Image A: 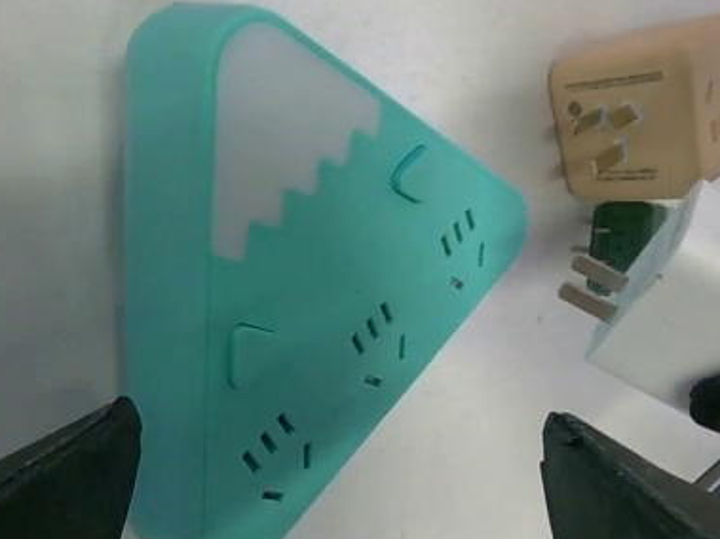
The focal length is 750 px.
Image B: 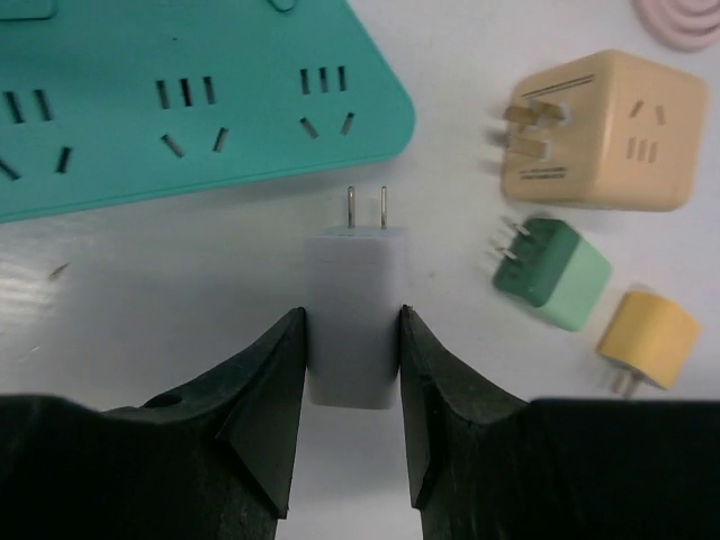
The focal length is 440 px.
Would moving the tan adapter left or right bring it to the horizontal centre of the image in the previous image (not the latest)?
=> left
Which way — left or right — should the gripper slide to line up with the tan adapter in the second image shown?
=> right
